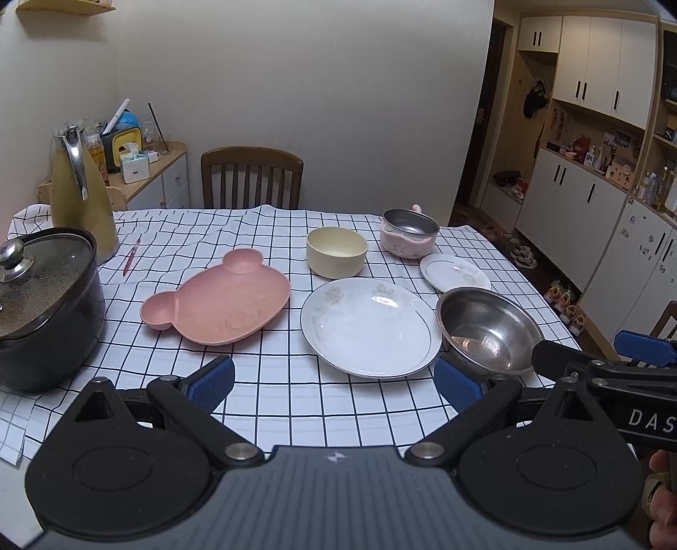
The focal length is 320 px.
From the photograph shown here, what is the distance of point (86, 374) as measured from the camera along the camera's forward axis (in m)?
0.32

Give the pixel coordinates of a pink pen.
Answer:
(132, 256)

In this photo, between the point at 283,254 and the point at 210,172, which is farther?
the point at 210,172

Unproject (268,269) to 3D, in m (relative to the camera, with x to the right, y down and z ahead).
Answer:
(-0.109, -0.021, 0.519)

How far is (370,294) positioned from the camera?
1.706ft

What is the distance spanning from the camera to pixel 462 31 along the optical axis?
3.207ft

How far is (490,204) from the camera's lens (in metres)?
2.91

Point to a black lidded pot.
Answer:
(47, 305)

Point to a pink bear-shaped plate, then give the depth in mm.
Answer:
(220, 301), 475 mm

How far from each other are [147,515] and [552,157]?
111.47 inches

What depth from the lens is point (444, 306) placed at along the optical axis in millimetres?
467

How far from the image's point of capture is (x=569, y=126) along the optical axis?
1956 millimetres

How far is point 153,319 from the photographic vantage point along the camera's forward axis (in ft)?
1.31

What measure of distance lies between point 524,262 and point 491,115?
1591 millimetres

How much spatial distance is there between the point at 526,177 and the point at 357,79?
7.526 feet

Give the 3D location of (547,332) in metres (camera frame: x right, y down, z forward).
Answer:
(0.410, 0.098, 0.505)

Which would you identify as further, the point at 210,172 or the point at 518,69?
the point at 518,69

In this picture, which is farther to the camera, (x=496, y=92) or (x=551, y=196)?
(x=496, y=92)

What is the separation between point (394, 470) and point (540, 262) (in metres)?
2.90

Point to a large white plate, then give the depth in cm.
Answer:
(368, 326), 46.9 cm

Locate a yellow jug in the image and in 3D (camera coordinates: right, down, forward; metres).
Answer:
(81, 191), at (-0.433, -0.155, 0.395)

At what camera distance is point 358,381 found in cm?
39.0

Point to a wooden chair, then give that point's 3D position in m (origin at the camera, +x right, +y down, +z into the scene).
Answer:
[252,176], at (-0.355, -0.457, 1.285)
